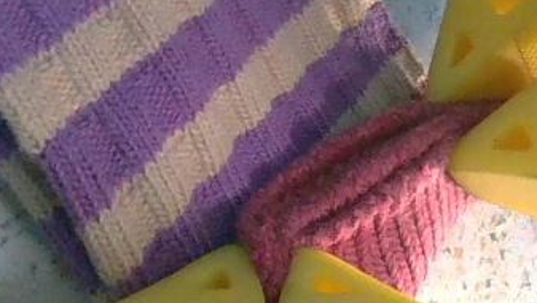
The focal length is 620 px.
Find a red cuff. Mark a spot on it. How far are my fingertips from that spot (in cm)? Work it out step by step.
Where the fingertips would meet: pixel (271, 289), depth ~ 9.3 cm
Red cuff: pixel (359, 198), depth ~ 9.6 cm
Ahead = object depth - fingertip depth = 9.6 - 9.3 = 0.3 cm
Right of the fingertips ~ 1.4 cm
Down from the fingertips ~ -1.3 cm
Straight-line distance = sqrt(ahead**2 + right**2 + down**2) = sqrt(0.3**2 + 1.4**2 + (-1.3)**2) = 1.9 cm
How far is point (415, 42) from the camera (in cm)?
14.6
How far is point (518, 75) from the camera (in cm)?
10.5
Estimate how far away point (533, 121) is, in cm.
9.3
